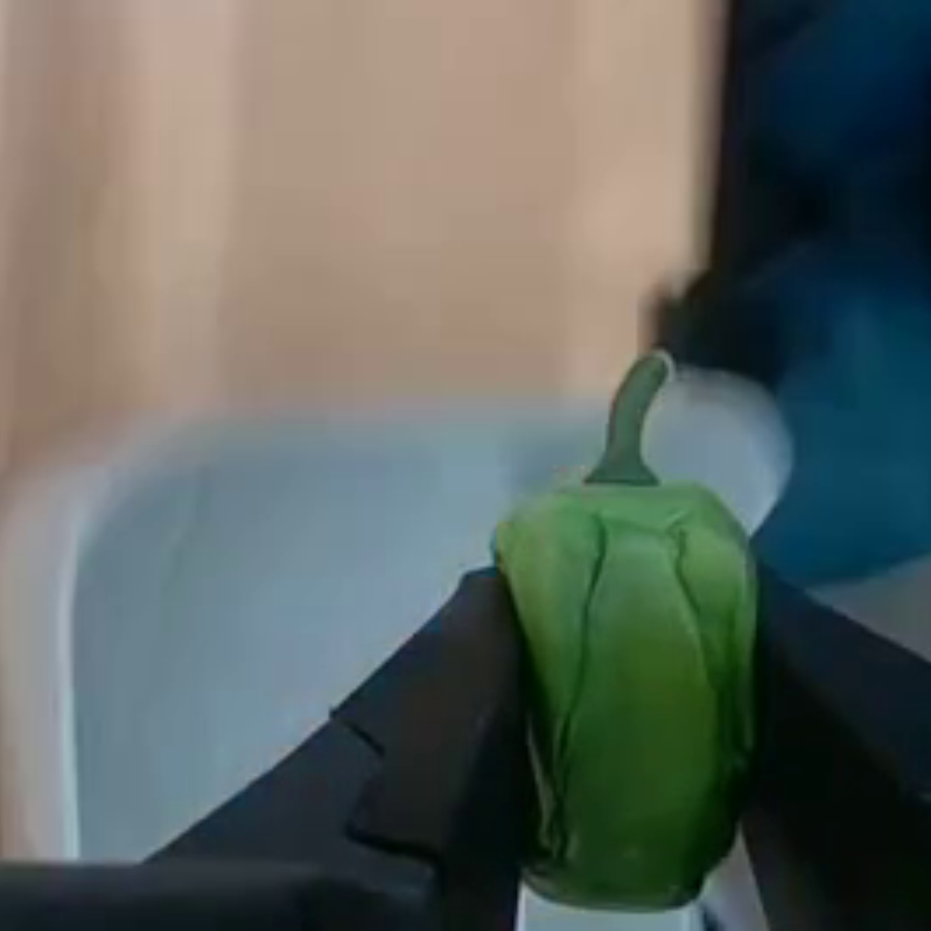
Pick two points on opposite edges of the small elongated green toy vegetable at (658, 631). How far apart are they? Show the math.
Actual size ≈ 1.8 cm
Edges: (529, 645), (755, 621)
Size in pixels = √((755 - 529)² + (645 - 621)²) = 227 px
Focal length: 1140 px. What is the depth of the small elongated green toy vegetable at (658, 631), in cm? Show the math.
Depth = focal length · actual size / size in pixels = 1140 · 1.8 / 227 = 9.0 cm
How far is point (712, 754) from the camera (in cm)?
9.0
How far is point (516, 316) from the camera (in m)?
0.29
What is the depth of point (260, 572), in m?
0.24
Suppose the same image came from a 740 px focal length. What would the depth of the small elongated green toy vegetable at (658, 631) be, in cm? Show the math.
Depth = focal length · actual size / size in pixels = 740 · 1.8 / 227 = 5.9 cm
